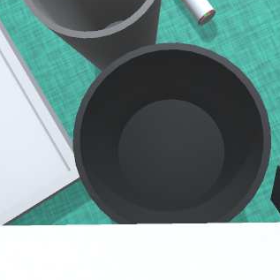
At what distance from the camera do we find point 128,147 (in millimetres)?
235

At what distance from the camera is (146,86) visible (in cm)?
18.8

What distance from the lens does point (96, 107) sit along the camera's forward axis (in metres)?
0.153

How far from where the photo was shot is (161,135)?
0.767ft

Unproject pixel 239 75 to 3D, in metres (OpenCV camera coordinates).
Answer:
(0.041, -0.027, 0.134)

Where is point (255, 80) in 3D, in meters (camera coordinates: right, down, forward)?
(0.085, -0.043, 0.235)

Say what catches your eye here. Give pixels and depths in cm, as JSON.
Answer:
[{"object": "mug", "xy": [171, 137], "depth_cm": 23.3}, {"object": "battery", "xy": [196, 3], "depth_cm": 23.0}, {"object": "cup", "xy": [97, 16], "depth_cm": 22.9}]

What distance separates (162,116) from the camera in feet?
0.771

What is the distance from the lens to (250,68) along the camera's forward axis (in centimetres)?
23.6

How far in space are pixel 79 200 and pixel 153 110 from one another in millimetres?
87

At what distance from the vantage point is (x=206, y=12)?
0.749ft

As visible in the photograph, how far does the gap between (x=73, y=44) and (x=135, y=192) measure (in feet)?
0.369

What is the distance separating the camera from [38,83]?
0.251m
